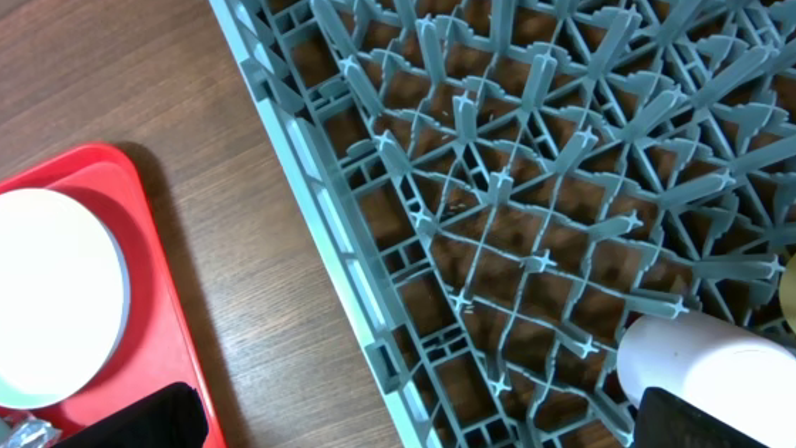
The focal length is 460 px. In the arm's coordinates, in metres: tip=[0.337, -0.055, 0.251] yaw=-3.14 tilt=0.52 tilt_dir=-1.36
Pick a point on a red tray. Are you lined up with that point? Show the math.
Red tray: at (93, 174)
Where the gripper would land: (456, 312)
Offset right in the picture: about -0.324 m
Offset up in the picture: about 0.114 m
Picture right, in the arm's axes = (cos(yaw), sin(yaw)) = (cos(-3.14), sin(-3.14)) = (-1.000, -0.002)
Picture up, in the arm's axes = (-sin(yaw), cos(yaw)) = (0.002, -1.000)
Move = offset right * picture right + offset up * picture up = -0.324 * (-1.000, -0.002) + 0.114 * (0.002, -1.000) = (0.324, -0.113) m
Target = tip + move = (0.337, -0.055) + (0.324, -0.113) = (0.661, -0.168) m
Distance to move = sqrt(0.324^2 + (-0.113)^2) = 0.343 m
Lined up (within 0.02 m)? 0.343 >= 0.02, so no
